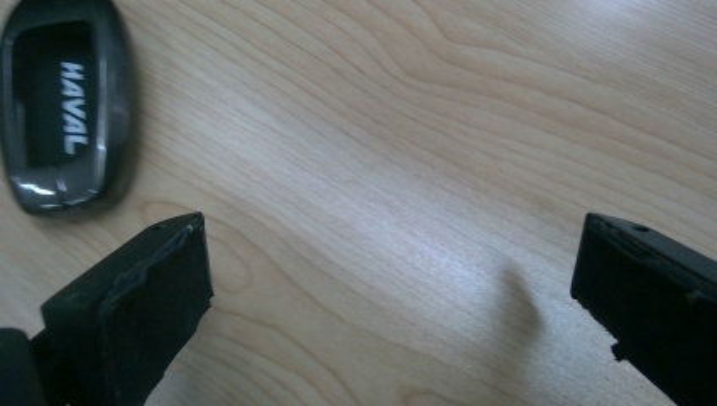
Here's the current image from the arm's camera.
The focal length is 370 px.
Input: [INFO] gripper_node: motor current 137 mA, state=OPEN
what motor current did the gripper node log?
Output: 137 mA
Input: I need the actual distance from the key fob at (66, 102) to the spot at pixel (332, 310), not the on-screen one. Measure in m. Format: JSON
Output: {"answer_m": 0.112}
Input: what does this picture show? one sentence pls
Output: A wrist or gripper camera view of an open black gripper over a pale wood-grain surface, with a dark HAVAL key fob off to the upper left.
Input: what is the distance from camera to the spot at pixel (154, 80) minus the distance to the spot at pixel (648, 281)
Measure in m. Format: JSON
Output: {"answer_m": 0.074}
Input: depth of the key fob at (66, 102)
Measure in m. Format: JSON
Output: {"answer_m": 0.122}
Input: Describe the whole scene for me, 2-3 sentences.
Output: A dark, glossy key fob with HAVAL lettering lies on a light wood-grain surface at the upper left. Two black gripper fingers reach in from the lower left and the right, with nothing held between them. The rest of the surface is clear apart from a soft shadow and some glare.
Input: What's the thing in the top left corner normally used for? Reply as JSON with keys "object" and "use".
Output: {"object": "car key fob", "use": "locking, unlocking and starting a car"}
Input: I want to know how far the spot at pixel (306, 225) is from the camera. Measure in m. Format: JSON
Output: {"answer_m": 0.120}
